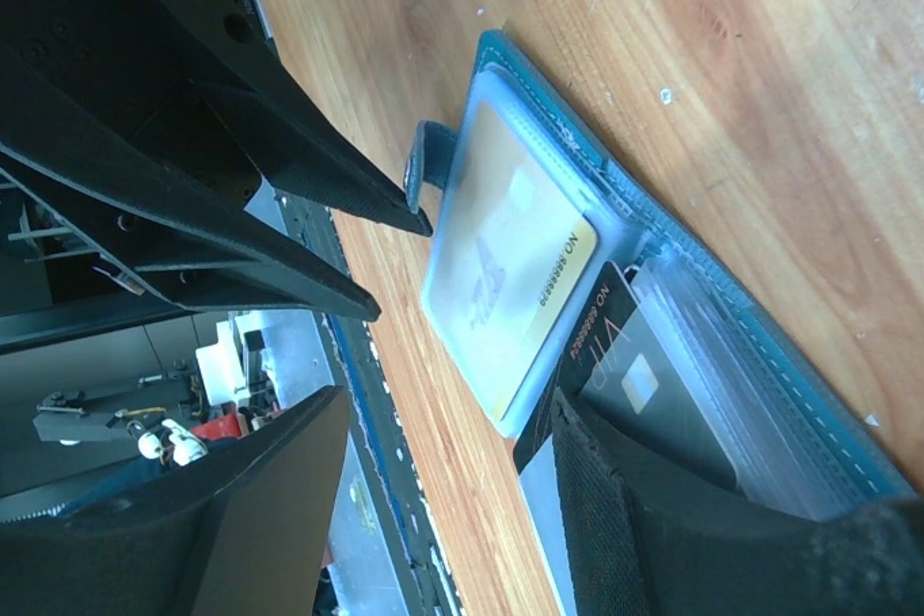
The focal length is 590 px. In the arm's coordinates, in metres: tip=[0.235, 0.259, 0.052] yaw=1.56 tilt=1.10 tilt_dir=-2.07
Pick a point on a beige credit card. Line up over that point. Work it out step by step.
Beige credit card: at (518, 244)
Spot straight below the gripper: (534, 372)
Offset right in the picture ≈ -0.008 m
Offset up in the picture ≈ 0.035 m
Picture right, in the arm's axes = (cos(yaw), sin(yaw)) = (cos(1.56), sin(1.56)) = (0.011, 1.000)
Picture up, in the arm's axes = (-sin(yaw), cos(yaw)) = (-1.000, 0.011)
Move = offset right * picture right + offset up * picture up = -0.008 * (0.011, 1.000) + 0.035 * (-1.000, 0.011) = (-0.035, -0.008) m
New position = tip + move = (0.235, 0.259) + (-0.035, -0.008) = (0.200, 0.251) m
Distance to move = sqrt((-0.035)^2 + (-0.008)^2) = 0.036 m
Lined up to begin with (within 0.02 m)? 0.036 >= 0.02, so no
